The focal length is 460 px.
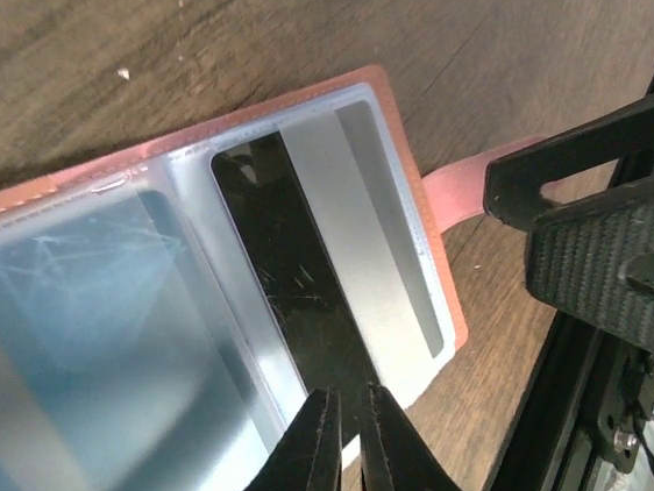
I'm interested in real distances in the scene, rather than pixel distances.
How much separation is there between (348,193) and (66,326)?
0.077 metres

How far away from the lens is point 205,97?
11.3cm

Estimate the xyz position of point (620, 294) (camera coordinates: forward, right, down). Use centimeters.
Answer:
(7.3, 4.9, 0.8)

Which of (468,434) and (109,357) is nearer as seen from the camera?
(109,357)

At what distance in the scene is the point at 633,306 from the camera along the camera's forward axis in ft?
0.238

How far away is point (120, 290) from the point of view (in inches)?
3.61

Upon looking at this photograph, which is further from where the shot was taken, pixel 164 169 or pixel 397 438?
pixel 164 169

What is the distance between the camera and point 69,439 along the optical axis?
86 millimetres

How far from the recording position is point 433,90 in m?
0.165

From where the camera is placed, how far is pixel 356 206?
5.22 inches

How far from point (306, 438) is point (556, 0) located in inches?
9.77

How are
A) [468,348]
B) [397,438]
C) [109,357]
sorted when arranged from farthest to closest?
[468,348]
[109,357]
[397,438]

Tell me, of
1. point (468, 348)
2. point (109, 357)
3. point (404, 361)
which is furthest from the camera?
point (468, 348)

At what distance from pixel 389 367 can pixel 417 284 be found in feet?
0.092

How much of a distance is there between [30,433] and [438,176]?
0.136m

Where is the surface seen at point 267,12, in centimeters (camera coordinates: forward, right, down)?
(12.4, -1.6, -6.3)

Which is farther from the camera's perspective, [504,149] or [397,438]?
[504,149]

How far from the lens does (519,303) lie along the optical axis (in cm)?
20.5

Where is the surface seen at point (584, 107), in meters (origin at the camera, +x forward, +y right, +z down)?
(0.245, 0.143, -0.076)

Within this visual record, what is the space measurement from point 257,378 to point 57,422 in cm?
4.1

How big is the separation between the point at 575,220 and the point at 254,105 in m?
0.084

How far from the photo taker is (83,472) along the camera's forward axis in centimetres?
8.8

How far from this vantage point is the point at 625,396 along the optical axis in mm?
253
